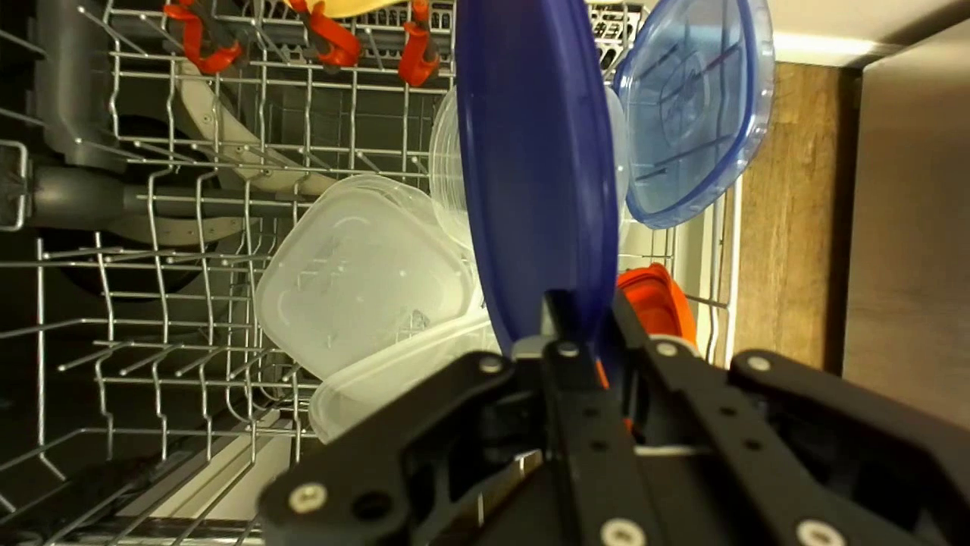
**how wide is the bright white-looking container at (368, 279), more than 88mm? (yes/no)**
Yes.

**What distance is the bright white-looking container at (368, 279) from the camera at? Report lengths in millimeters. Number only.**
409

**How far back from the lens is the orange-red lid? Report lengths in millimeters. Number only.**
406

